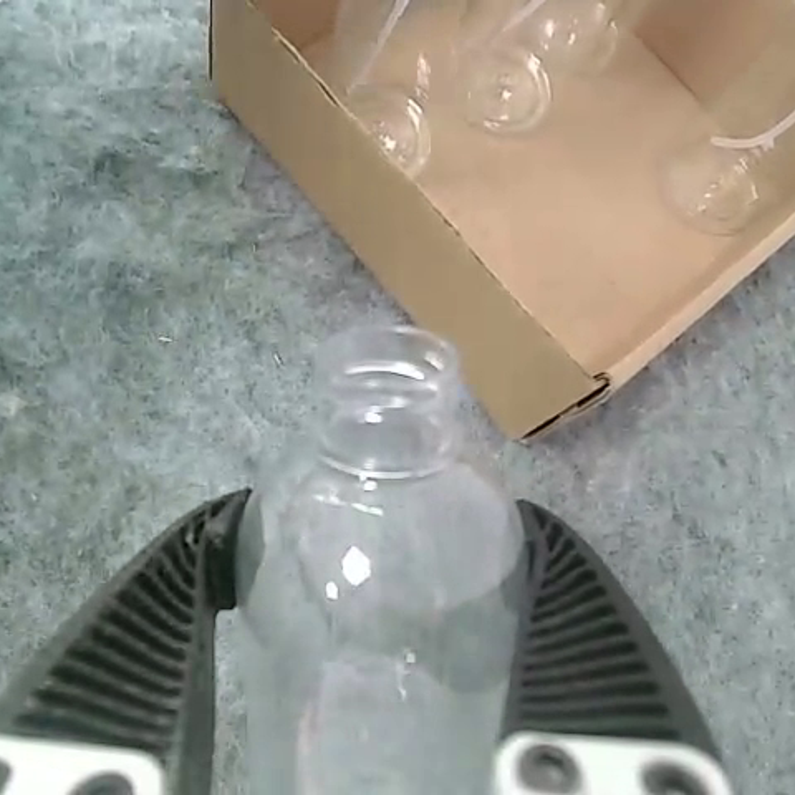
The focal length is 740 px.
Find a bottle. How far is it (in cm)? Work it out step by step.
Pixel: (381, 580)
Edges: (237, 560), (524, 560)
Apparent span = 524 - 237 = 287 px
Actual span: about 4.5 cm
Distance from the camera = focal length * actual span / apparent span = 740 * 4.5 / 287 = 11.6 cm
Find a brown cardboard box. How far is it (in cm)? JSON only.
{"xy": [537, 249], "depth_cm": 25.0}
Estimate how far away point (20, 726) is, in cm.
7.9
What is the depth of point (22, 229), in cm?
21.6
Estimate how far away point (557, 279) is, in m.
0.248
